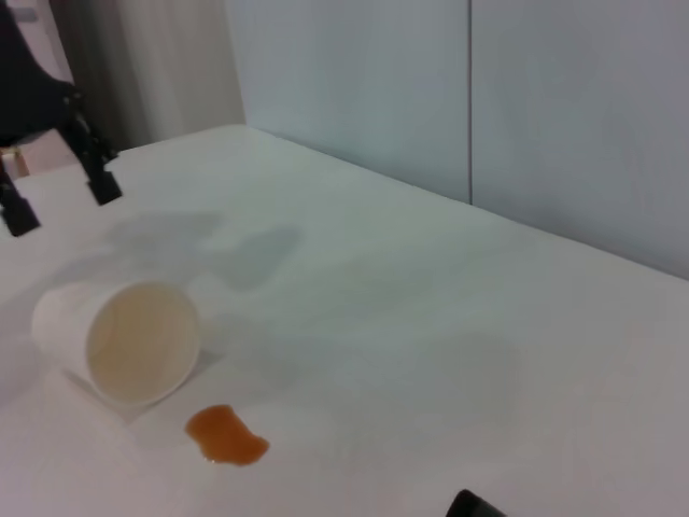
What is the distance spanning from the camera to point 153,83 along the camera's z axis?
4.667 feet

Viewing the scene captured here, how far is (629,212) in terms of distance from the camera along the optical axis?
463 millimetres

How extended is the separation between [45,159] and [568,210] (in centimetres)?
179.4

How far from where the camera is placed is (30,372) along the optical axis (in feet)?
1.373

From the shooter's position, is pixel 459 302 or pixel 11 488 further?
pixel 459 302

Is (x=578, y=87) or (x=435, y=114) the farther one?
(x=435, y=114)

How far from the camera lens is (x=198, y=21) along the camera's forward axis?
1.144 m

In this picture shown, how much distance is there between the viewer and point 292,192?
65.6 centimetres

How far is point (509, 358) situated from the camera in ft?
1.262

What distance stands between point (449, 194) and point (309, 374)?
0.918ft

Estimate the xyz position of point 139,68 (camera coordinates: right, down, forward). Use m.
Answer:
(-0.470, -0.426, 1.457)

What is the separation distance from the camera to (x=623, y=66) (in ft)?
1.403

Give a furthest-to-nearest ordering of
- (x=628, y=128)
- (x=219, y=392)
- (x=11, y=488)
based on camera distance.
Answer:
(x=628, y=128) > (x=219, y=392) > (x=11, y=488)

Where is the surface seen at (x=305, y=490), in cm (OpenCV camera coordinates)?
(-2.2, 10.9, 31.0)

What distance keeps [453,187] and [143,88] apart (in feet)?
3.597

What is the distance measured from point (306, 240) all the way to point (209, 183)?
0.649 feet

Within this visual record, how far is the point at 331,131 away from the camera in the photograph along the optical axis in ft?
2.391

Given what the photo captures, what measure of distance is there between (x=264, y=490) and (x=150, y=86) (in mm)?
1303

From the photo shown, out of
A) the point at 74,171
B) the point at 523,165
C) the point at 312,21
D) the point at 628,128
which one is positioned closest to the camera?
the point at 628,128

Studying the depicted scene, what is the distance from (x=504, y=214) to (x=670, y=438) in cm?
27.6

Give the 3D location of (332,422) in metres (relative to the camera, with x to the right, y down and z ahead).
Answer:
(-0.011, 0.087, 0.350)

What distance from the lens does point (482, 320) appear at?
42.2cm
